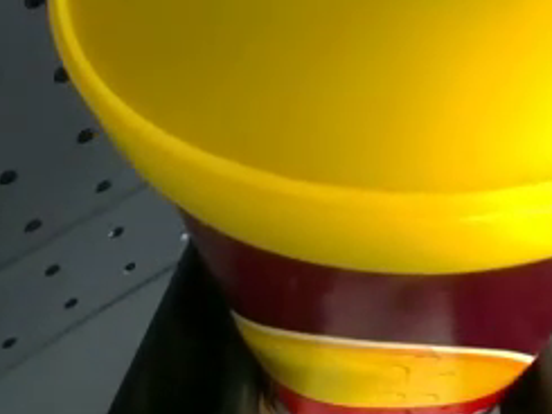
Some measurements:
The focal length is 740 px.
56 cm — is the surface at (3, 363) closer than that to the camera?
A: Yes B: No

A: Yes

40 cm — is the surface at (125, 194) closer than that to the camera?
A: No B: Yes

B: Yes

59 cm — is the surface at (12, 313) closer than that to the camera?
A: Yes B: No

A: Yes

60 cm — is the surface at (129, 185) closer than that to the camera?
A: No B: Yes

B: Yes

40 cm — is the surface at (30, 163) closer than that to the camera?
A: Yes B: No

A: Yes

